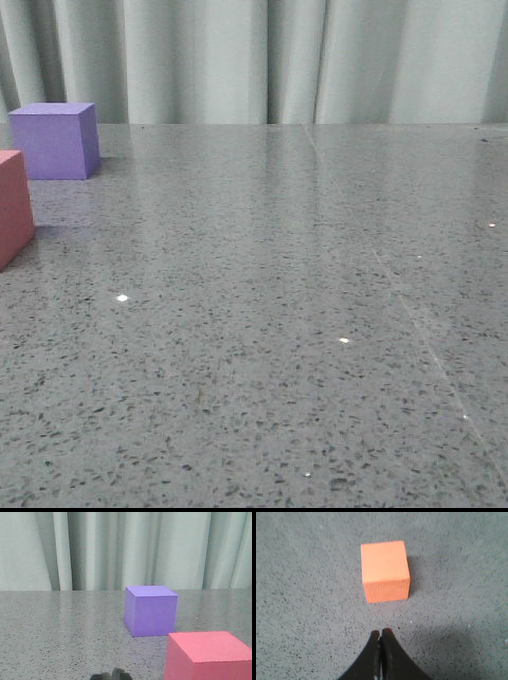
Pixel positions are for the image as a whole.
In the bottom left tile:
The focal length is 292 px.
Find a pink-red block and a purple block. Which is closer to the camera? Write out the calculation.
Pink-red block: pixel (212, 676), depth: about 22.9 cm
Purple block: pixel (150, 610), depth: about 40.2 cm
Comparison: 22.9 < 40.2
Answer: pink-red block
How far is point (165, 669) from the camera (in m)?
0.285
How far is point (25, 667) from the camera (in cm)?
32.4
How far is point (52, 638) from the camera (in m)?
0.401
